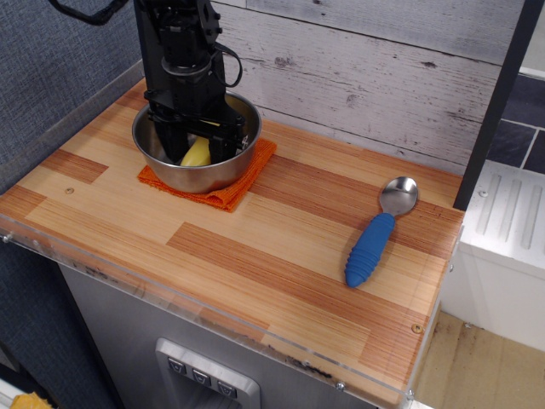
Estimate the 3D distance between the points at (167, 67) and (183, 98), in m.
0.032
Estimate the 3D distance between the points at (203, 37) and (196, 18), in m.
0.015
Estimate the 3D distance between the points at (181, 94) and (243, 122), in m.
0.057
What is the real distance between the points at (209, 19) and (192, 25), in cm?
1.7
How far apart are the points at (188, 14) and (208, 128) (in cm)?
9.9
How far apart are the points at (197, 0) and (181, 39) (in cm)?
3.6
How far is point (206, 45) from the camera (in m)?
0.410
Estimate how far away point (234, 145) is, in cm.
45.7
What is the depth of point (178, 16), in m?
0.403
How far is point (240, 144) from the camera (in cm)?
45.3
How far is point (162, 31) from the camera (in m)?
0.396
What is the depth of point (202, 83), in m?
0.430
